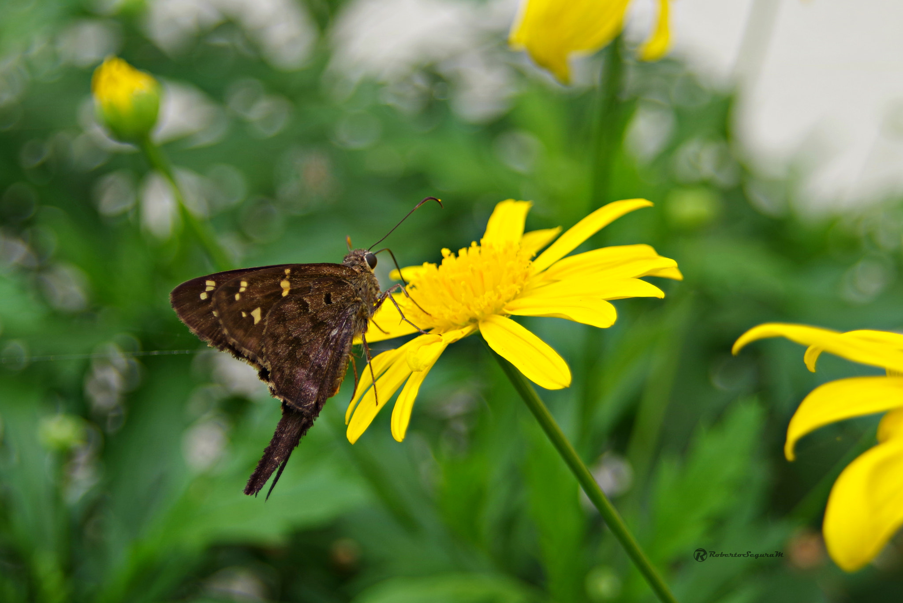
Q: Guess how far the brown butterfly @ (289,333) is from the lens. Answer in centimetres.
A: Roughly 14.9 cm.
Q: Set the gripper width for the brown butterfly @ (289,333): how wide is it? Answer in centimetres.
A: Roughly 3.0 cm.
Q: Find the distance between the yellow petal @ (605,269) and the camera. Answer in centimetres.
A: Roughly 12.9 cm.
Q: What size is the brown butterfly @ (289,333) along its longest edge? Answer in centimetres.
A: Roughly 5.2 cm.
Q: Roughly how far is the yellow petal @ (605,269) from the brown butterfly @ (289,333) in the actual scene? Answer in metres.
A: Roughly 0.050 m.
